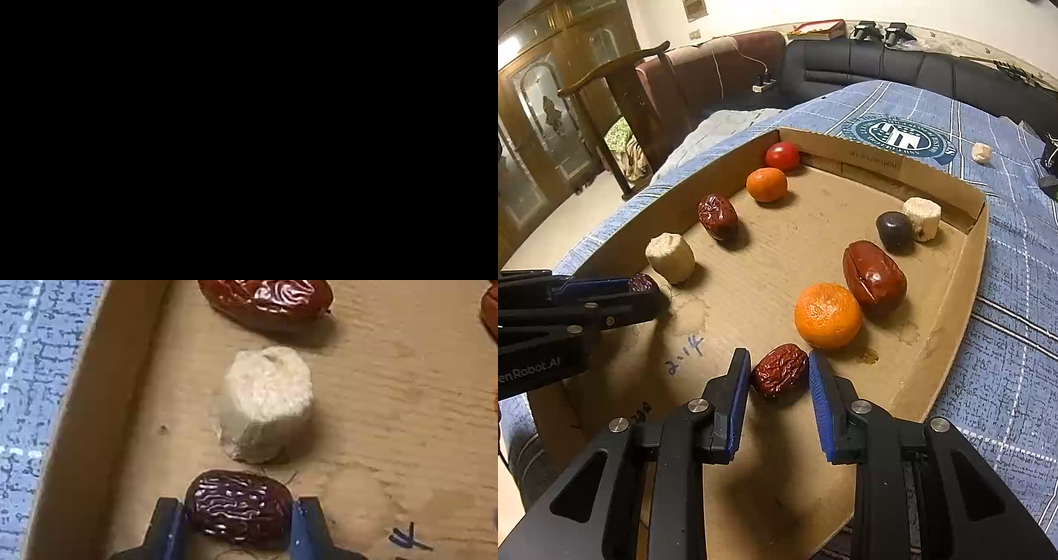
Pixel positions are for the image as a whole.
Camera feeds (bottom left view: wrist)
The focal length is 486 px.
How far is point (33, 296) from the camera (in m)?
0.153
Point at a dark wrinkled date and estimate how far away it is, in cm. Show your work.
Location: (239, 508)
Edges: (233, 545), (242, 472)
Size in the image = sqrt((242 - 233)^2 + (545 - 472)^2) = 74 px
Actual size ≈ 1.9 cm
Depth = focal length * actual size / size in the image = 486 * 1.9 / 74 = 12.5 cm
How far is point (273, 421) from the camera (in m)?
0.115
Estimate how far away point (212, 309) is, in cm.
16.6
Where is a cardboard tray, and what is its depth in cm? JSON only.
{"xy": [117, 286], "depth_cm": 12.7}
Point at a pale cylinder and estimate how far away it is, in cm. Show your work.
Location: (264, 404)
Edges: (218, 405), (314, 405)
Size in the image = 314 - 218 = 96 px
Actual size ≈ 2.3 cm
Depth = focal length * actual size / size in the image = 486 * 2.3 / 96 = 11.6 cm
